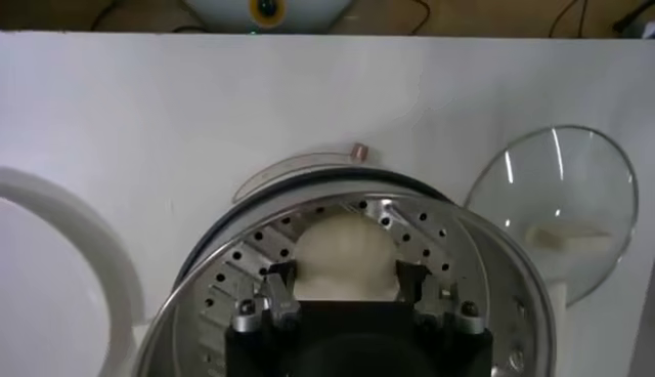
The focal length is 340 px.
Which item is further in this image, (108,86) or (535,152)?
(535,152)

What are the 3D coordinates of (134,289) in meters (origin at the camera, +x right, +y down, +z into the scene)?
(-0.235, 0.119, 0.397)

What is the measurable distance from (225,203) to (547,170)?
0.429 metres

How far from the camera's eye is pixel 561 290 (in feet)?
1.686

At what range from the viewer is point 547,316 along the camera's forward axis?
0.265 meters

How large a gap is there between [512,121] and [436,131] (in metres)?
0.107

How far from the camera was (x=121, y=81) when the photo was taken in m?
0.342

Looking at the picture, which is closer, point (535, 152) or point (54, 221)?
point (54, 221)

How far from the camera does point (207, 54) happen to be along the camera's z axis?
0.351 meters

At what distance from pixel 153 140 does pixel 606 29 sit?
149.2cm

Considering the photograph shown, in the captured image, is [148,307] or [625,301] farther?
[625,301]

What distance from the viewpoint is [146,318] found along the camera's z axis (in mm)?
409

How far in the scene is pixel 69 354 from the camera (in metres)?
0.394

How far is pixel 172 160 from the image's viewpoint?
37.0cm

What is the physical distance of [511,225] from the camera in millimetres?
469

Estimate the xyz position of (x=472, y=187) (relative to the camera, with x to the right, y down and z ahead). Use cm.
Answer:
(18.8, -0.3, 44.6)

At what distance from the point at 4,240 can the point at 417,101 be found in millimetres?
482

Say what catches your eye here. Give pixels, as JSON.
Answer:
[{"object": "baozi", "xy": [345, 254]}]
